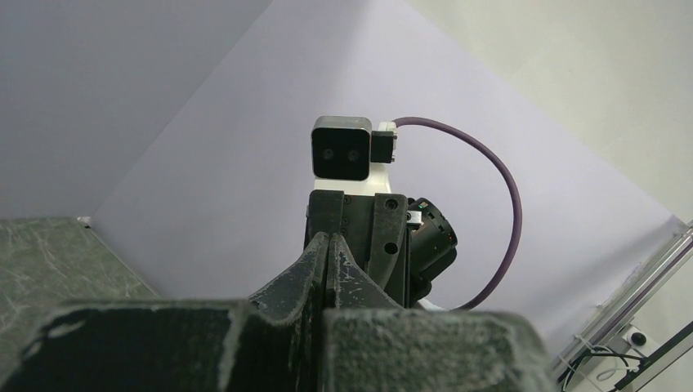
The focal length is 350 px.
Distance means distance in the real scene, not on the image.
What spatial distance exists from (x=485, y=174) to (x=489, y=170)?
0.01 metres

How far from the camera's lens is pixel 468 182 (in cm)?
77.9

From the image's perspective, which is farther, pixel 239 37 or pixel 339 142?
pixel 239 37

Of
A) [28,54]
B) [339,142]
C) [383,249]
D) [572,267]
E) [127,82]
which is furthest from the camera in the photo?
[572,267]

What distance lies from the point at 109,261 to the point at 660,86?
1356 millimetres

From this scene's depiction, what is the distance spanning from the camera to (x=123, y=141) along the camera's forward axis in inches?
30.03

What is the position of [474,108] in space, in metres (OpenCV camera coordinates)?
(0.288, -0.201, 0.786)

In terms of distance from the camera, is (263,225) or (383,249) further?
(263,225)

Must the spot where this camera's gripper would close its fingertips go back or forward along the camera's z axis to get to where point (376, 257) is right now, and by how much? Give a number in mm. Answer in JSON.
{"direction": "forward", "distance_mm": 54}

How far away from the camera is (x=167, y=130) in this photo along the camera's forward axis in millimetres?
844

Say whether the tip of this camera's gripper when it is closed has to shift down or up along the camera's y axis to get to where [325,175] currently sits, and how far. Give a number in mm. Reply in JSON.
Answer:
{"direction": "up", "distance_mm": 34}

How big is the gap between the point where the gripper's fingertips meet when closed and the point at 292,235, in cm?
67.3

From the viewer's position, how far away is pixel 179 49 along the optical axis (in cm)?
71.0

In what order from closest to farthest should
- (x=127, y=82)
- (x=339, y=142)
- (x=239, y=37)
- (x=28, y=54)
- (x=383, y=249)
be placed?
(x=383, y=249) < (x=339, y=142) < (x=28, y=54) < (x=127, y=82) < (x=239, y=37)

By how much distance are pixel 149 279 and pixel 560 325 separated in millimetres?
938

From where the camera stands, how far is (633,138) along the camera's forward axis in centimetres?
86.4

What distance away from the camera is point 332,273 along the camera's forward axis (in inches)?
3.85

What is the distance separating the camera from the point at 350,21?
814 mm

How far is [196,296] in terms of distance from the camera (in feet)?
2.70

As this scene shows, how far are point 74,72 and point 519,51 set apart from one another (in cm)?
94.7

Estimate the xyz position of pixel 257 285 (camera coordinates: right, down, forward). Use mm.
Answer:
(-204, 201, 811)

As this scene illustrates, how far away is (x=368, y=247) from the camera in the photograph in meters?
0.22

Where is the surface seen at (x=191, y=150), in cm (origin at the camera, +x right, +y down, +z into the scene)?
(-36.7, -11.3, 83.7)

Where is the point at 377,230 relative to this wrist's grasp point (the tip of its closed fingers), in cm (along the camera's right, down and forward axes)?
(2.5, 0.2, 6.6)

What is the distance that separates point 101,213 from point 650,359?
118.6 cm

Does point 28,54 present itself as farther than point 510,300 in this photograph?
No

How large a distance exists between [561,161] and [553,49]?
0.32 meters
